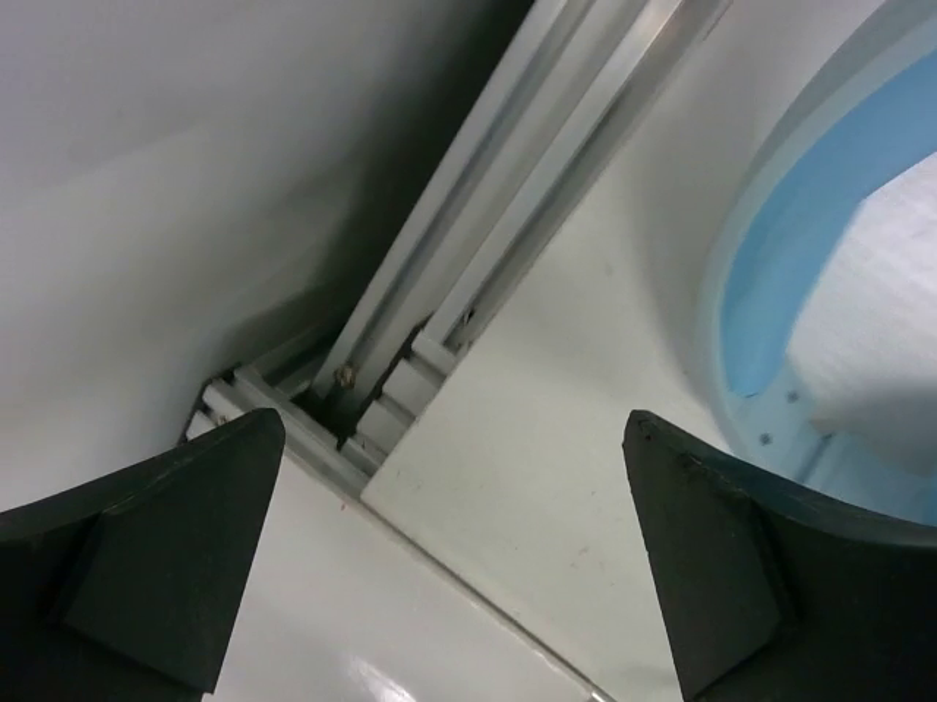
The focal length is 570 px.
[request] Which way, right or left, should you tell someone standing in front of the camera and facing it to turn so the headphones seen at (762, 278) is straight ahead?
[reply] left
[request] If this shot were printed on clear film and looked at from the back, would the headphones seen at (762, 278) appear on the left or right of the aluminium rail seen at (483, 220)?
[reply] left
